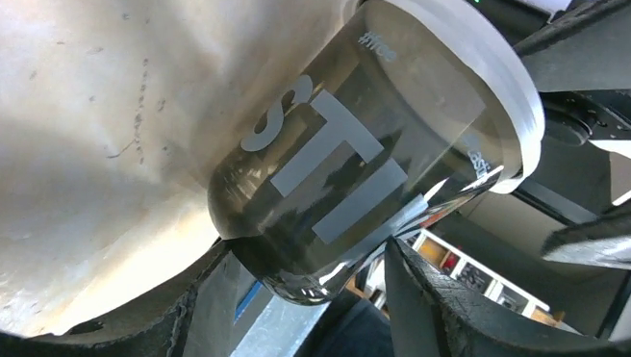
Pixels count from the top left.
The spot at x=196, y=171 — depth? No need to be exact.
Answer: 6 inches.
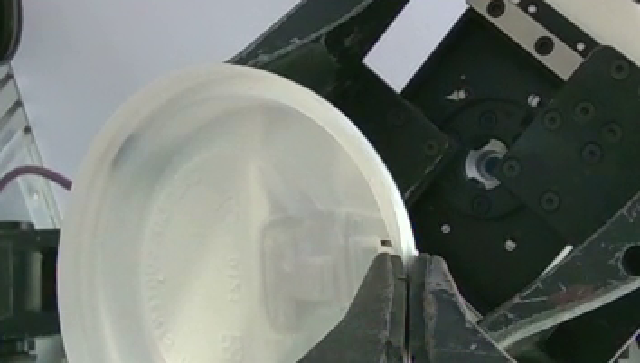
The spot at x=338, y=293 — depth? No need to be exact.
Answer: 6 inches.
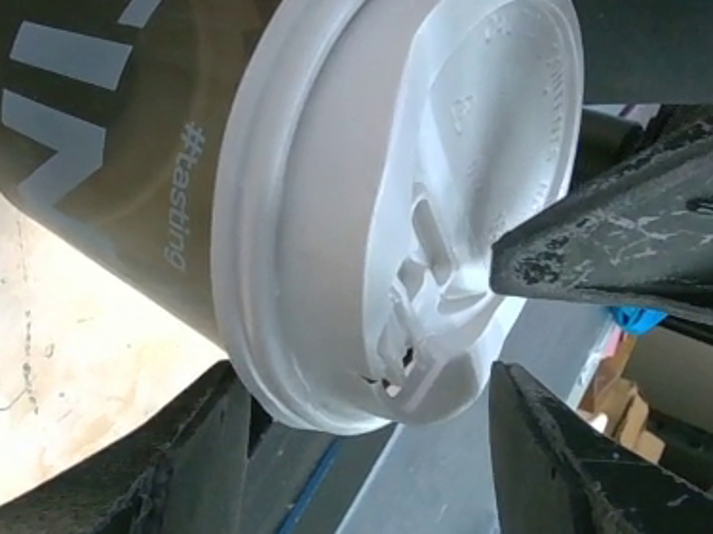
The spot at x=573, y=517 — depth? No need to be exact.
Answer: 3 inches.
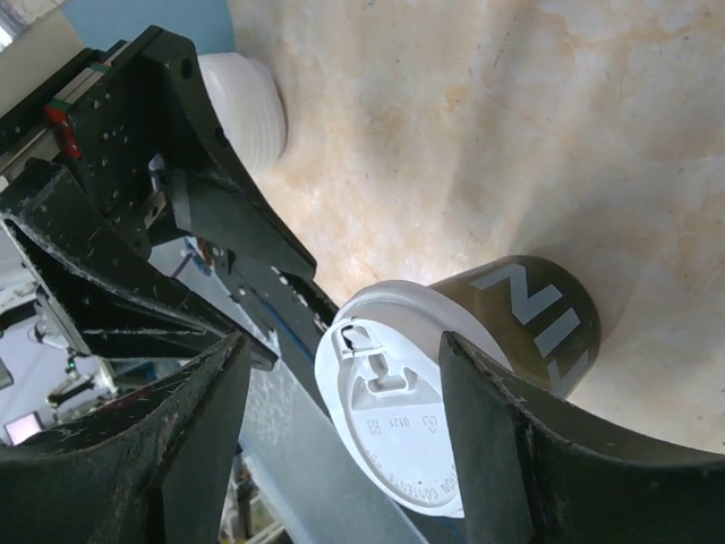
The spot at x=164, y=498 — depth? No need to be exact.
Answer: 3 inches.
